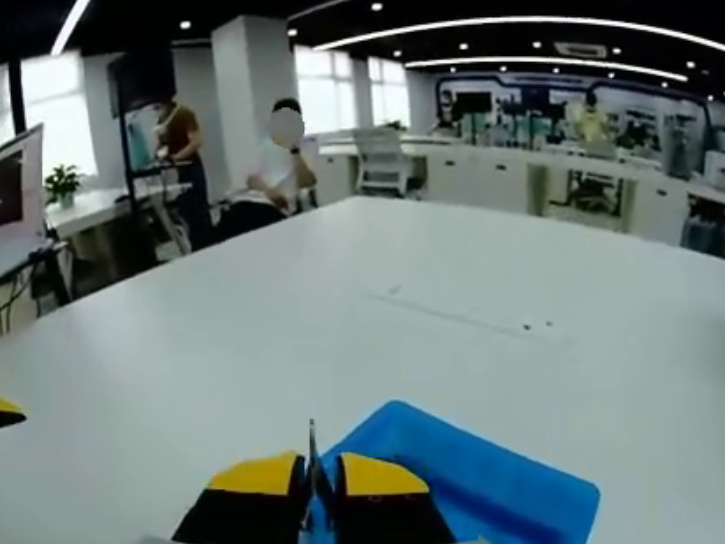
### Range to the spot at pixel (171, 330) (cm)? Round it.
47

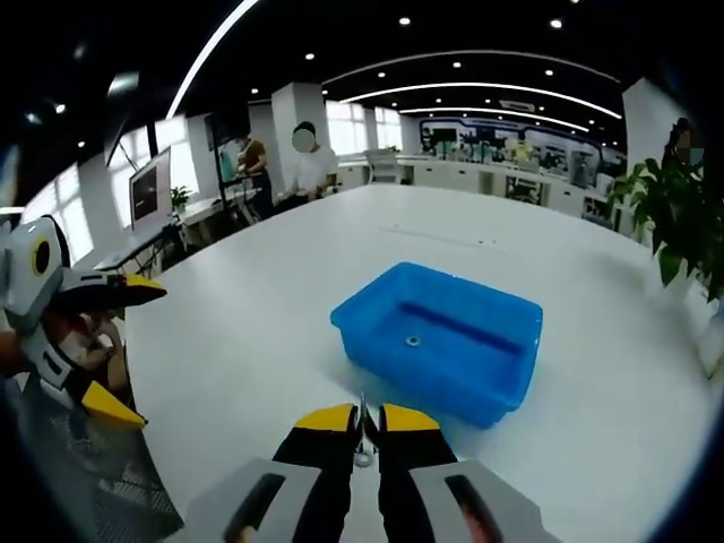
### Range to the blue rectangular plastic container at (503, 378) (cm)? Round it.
18

